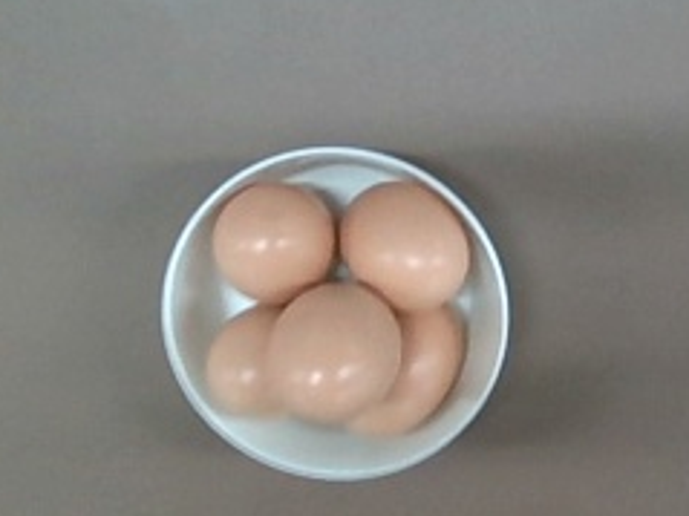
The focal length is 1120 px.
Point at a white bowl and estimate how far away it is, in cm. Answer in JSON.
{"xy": [194, 301], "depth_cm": 39.8}
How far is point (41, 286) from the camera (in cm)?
42.7
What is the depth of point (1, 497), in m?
0.453
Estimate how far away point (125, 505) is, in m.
0.454
